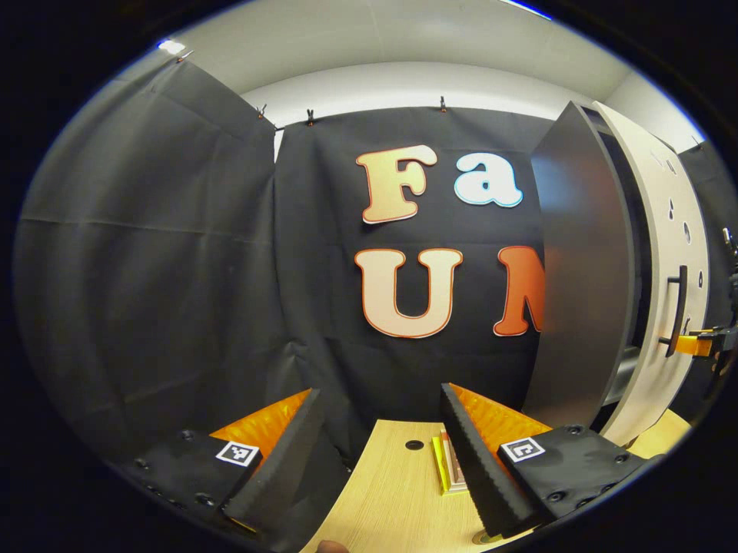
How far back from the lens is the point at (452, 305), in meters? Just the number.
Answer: 0.679
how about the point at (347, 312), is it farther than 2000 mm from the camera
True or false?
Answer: false
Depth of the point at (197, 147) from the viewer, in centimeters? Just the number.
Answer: 42.2
